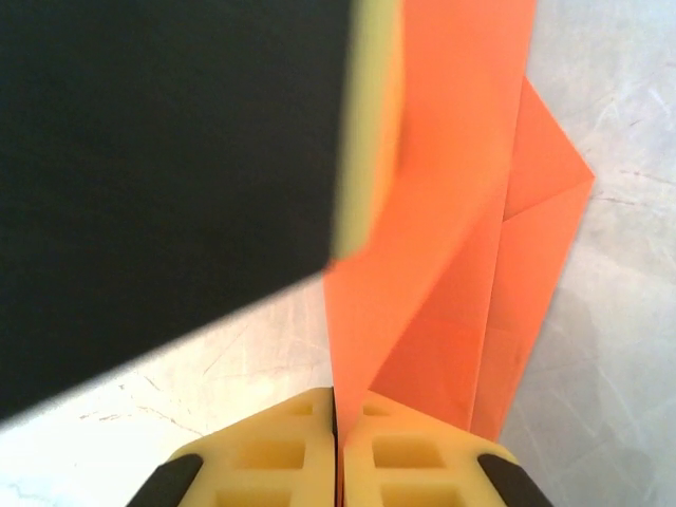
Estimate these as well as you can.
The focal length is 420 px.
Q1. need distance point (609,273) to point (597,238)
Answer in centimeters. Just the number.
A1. 0.8

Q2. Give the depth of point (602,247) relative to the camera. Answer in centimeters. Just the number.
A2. 8.6

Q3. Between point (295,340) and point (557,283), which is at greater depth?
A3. point (295,340)

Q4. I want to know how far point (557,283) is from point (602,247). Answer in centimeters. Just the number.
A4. 1.2

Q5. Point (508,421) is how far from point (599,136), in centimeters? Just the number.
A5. 6.5

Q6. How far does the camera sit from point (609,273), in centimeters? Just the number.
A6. 8.5

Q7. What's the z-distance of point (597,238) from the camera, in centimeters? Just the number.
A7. 8.7

